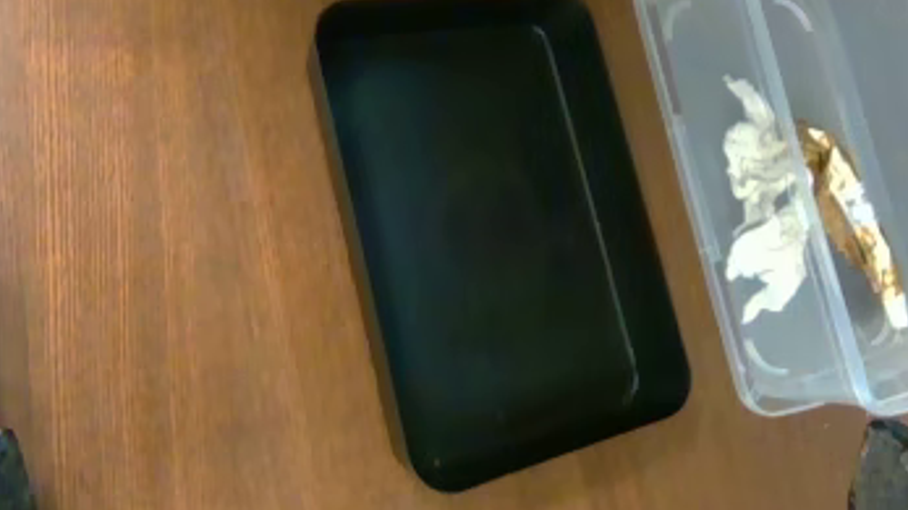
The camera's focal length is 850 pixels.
[INFO] fingertip-to-black tray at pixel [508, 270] distance (m): 0.430
